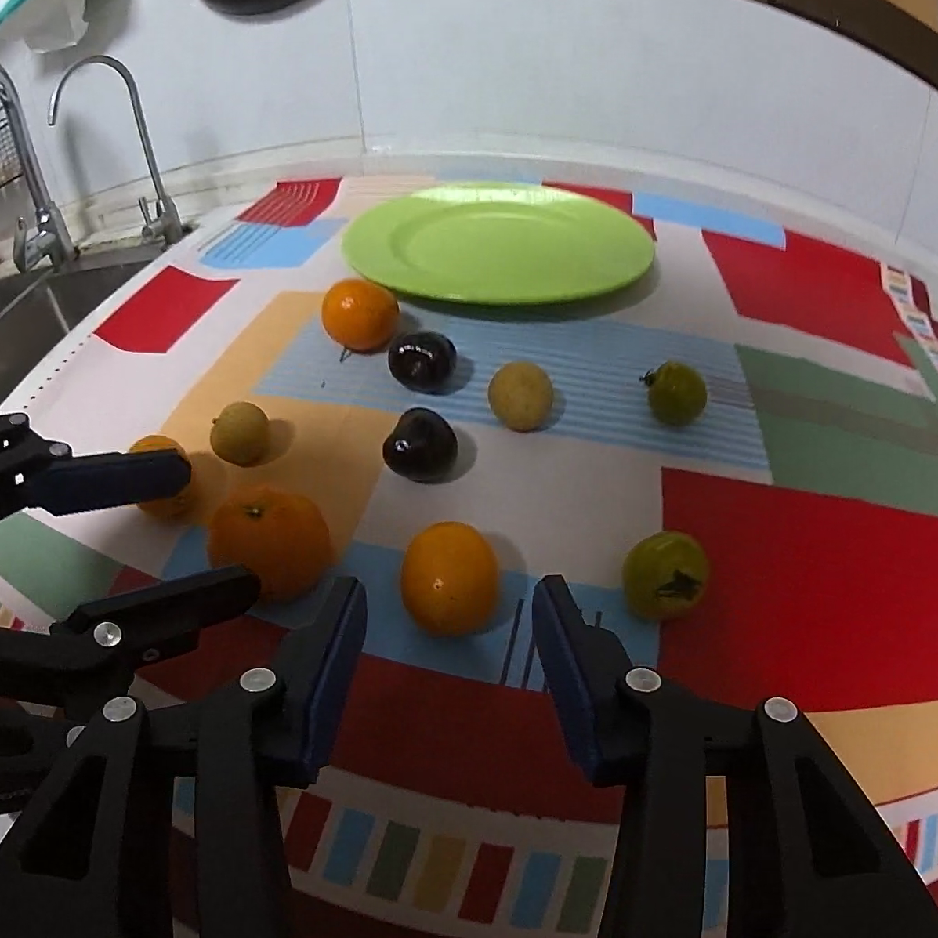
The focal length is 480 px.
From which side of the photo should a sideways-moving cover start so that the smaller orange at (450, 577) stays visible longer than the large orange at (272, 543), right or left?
left
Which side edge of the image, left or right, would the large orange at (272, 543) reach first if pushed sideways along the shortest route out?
left
